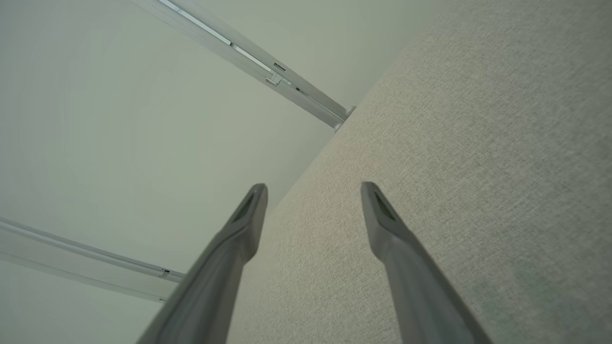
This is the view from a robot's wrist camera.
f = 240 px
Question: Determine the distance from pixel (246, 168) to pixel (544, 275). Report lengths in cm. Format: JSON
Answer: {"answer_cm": 72.9}

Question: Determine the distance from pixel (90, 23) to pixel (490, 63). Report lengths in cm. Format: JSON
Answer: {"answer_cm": 78.9}

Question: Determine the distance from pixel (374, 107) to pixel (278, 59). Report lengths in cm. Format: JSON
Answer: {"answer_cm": 39.1}

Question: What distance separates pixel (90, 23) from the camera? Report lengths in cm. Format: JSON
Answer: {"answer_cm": 52.7}

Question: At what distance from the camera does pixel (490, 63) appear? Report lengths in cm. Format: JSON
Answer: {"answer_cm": 20.7}

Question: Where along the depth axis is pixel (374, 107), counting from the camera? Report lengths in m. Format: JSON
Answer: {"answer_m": 0.343}

